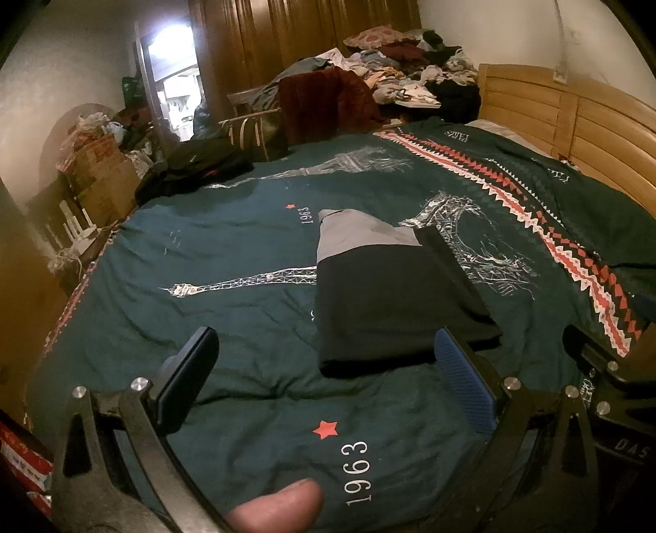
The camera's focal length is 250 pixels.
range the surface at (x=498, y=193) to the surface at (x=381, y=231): 0.407 meters
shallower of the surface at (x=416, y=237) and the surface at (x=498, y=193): the surface at (x=416, y=237)
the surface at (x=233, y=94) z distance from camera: 1.526 meters
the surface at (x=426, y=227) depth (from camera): 0.506 meters
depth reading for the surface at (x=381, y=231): 0.482 meters
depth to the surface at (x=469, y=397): 0.070 meters
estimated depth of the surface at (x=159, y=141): 1.763 meters
